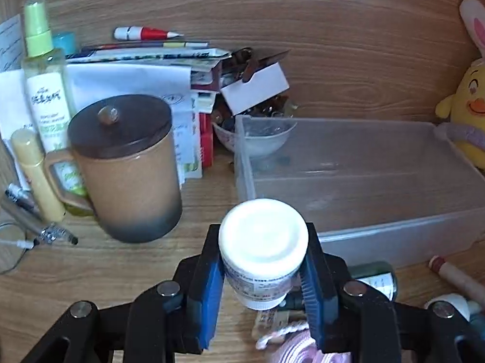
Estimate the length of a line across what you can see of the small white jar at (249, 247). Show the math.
True size ≈ 2.7 cm
Edge pixels: (219, 234), (298, 269)
Size in the image = sqrt((298 - 219)^2 + (269 - 234)^2) = 86 px
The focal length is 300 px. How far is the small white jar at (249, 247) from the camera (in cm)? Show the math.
Depth = focal length * true size / size in the image = 300 * 2.7 / 86 = 9.4 cm
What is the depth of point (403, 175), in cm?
37.1
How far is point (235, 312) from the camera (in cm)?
21.1
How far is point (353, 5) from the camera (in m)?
0.347
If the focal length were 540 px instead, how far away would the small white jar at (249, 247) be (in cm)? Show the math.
Depth = focal length * true size / size in the image = 540 * 2.7 / 86 = 17.0 cm
